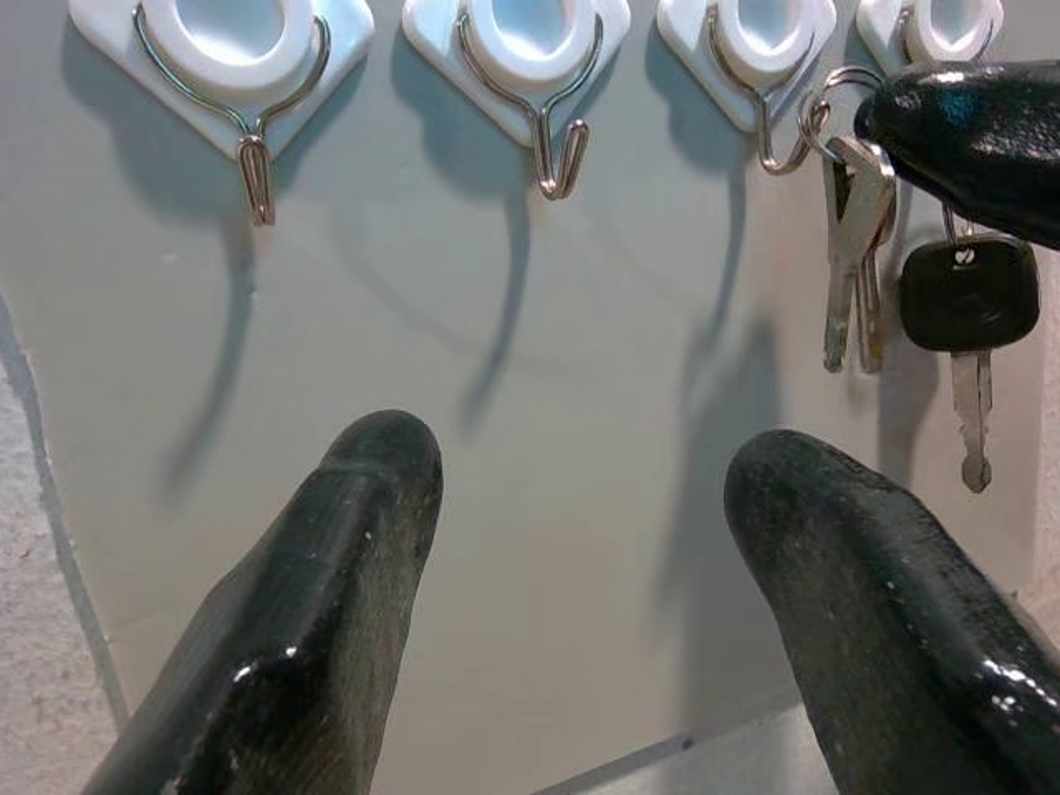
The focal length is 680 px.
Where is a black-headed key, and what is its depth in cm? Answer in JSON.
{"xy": [969, 300], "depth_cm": 19.7}
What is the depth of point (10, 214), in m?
0.12
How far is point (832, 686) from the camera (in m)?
0.07
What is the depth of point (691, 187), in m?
0.17
